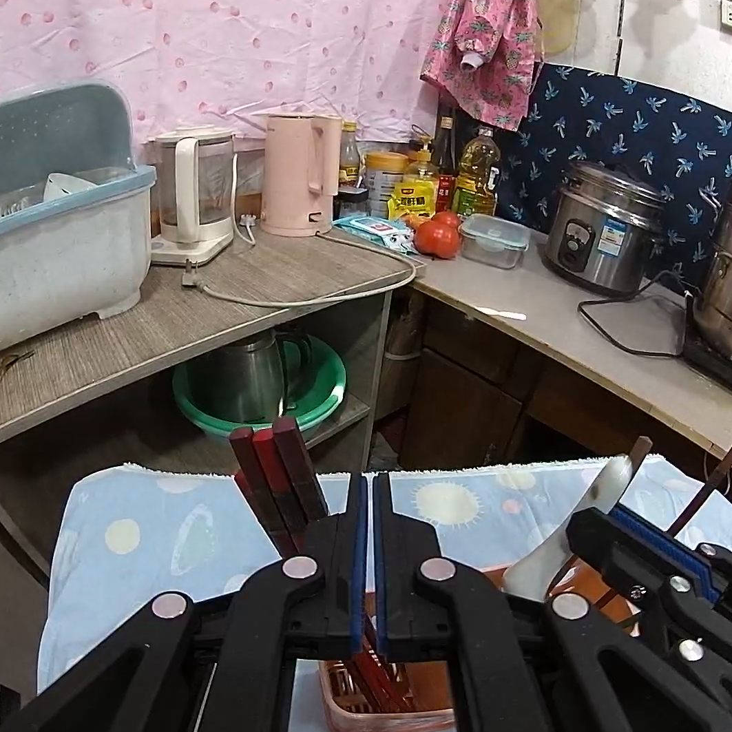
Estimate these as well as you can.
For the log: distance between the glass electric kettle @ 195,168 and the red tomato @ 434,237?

477 millimeters

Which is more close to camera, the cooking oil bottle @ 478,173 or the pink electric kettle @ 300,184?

the pink electric kettle

